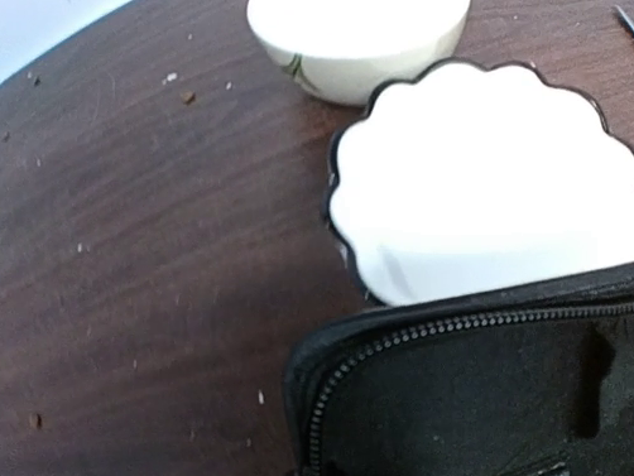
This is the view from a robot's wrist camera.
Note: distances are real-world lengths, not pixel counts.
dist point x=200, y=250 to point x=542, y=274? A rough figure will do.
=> roughly 0.17 m
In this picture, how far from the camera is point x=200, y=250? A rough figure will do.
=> Roughly 0.22 m from the viewpoint.
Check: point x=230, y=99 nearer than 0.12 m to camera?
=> No
